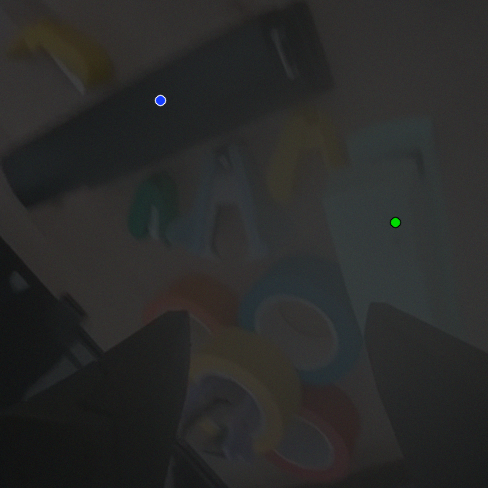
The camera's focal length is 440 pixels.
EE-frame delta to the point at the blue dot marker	0.038 metres to the left, then 0.049 metres up, then 0.076 metres forward
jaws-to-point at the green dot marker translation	0.038 metres to the right, then 0.016 metres up, then 0.033 metres forward
